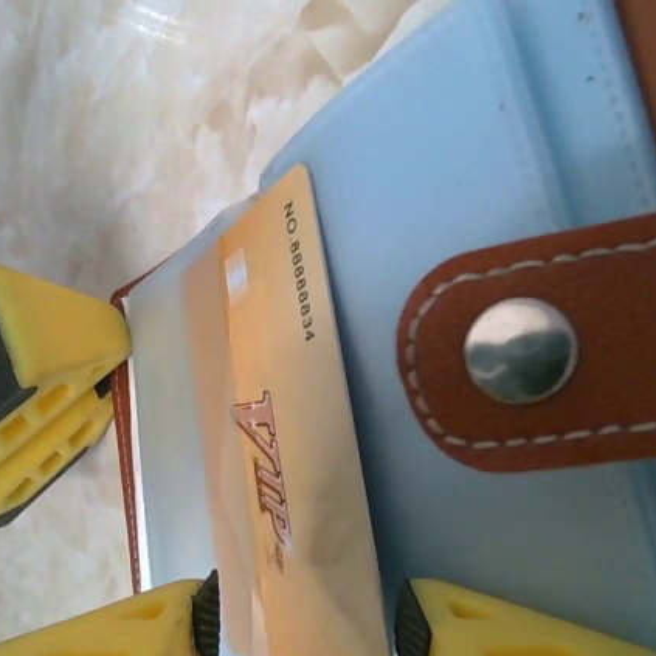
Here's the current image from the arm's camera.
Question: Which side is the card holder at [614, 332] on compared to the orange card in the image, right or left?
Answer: Right

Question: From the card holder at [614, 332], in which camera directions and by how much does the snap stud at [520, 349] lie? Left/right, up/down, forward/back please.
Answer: 0.8 centimetres to the left, 0.1 centimetres down and 0.3 centimetres forward

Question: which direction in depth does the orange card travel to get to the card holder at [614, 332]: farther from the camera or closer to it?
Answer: Closer

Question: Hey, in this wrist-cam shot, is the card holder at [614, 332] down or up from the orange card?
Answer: Up

